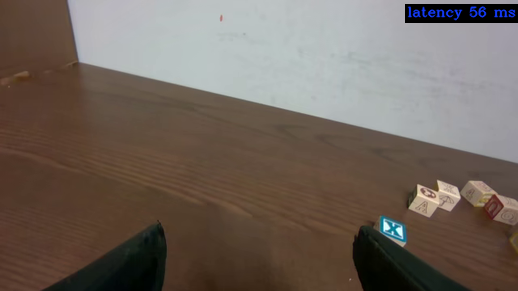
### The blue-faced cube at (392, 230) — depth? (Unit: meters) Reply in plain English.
The distance between the lens and the blue-faced cube at (392, 230) is 0.298 m.

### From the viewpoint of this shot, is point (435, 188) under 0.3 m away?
no

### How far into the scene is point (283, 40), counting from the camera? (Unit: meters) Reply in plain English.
The photo places point (283, 40) at a depth of 0.543 m.

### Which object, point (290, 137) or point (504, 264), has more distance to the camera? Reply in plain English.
Comparing how far point (290, 137) and point (504, 264) are from the camera, the farther is point (290, 137).

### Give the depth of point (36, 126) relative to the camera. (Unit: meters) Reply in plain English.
The range from the camera to point (36, 126) is 0.403 m.

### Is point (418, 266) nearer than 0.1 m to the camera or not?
yes

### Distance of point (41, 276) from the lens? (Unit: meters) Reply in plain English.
Relative to the camera, point (41, 276) sits at a depth of 0.226 m.

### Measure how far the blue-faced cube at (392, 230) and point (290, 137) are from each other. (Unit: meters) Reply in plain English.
The vector from the blue-faced cube at (392, 230) to point (290, 137) has a length of 0.257 m.

